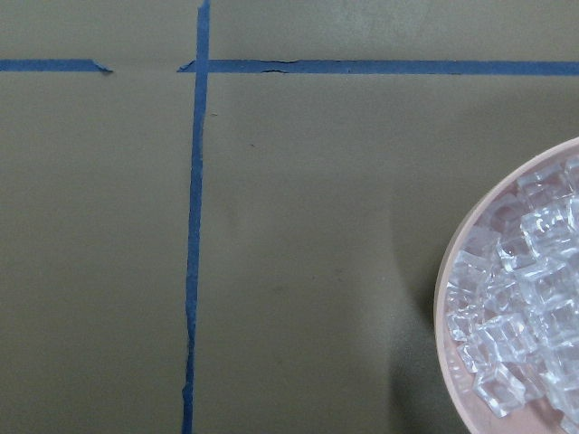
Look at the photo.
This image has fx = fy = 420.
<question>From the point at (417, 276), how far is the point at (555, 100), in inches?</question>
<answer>6.3</answer>
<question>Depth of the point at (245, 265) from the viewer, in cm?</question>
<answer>32.9</answer>
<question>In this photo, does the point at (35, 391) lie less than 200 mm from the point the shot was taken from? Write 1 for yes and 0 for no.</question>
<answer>0</answer>
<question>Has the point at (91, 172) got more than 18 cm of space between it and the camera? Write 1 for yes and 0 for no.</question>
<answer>1</answer>
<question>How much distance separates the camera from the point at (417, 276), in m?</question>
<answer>0.314</answer>
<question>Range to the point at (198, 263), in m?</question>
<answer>0.333</answer>
